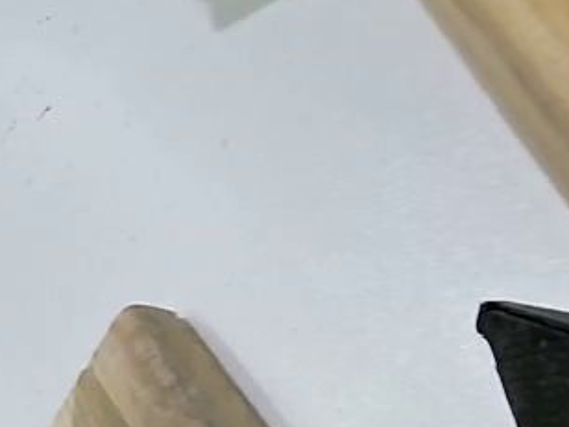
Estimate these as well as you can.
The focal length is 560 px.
A string stretched from the spot at pixel (x=47, y=117) to the spot at pixel (x=217, y=167) would measure 9cm.
The spot at pixel (x=78, y=93) lies at roughly 21cm from the camera.
Straight-line distance, the spot at pixel (x=300, y=359) to the spot at pixel (x=78, y=93): 14cm.
